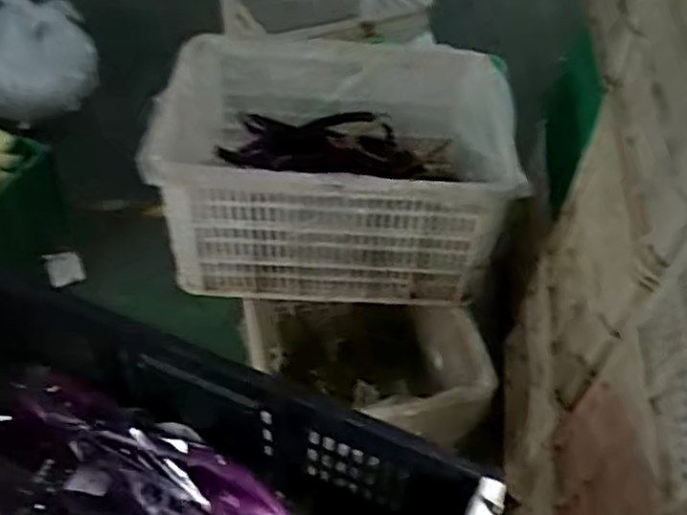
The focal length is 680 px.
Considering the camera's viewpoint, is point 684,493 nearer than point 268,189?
Yes

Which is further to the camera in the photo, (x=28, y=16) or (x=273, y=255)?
(x=28, y=16)

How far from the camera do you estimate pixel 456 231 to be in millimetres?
1224

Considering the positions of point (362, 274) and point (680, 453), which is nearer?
point (680, 453)

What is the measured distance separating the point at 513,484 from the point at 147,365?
33.74 inches

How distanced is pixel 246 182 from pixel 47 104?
1.21 meters

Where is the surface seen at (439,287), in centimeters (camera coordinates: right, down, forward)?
(18.6, 5.9, 132.3)

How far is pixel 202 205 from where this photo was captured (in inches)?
46.74

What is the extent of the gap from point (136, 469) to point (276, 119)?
0.94 meters

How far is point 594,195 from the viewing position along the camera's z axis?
3.697 ft

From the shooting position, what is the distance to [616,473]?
32.18 inches

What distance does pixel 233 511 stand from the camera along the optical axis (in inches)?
24.90

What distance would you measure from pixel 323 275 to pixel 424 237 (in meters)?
0.21

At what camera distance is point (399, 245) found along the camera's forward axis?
4.088ft

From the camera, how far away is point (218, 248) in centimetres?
126.0

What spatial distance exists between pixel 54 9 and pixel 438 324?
57.65 inches

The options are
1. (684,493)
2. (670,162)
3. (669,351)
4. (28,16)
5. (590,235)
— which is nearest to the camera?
(684,493)

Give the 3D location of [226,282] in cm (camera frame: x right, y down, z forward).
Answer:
(-22.7, 4.9, 133.6)

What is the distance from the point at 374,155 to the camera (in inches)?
55.85

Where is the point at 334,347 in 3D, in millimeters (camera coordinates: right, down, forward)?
(-20, 213, 1607)

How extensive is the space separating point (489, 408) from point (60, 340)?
0.80 meters

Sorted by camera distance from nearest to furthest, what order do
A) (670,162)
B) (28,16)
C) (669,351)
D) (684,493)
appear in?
(684,493) → (669,351) → (670,162) → (28,16)

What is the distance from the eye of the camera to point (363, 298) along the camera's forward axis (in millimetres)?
1364
